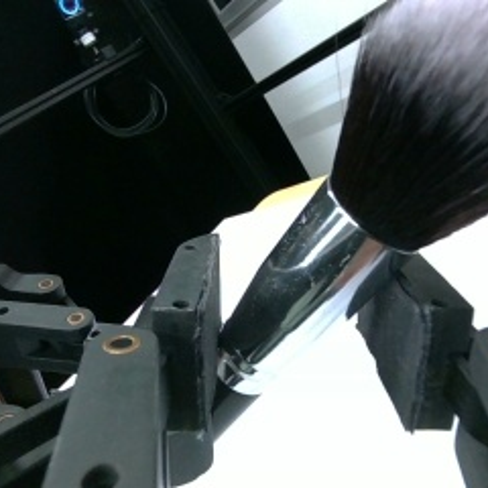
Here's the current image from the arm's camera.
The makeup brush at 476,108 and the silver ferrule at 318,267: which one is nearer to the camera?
That's the makeup brush.
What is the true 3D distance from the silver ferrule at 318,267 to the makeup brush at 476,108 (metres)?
They're about 0.03 metres apart.
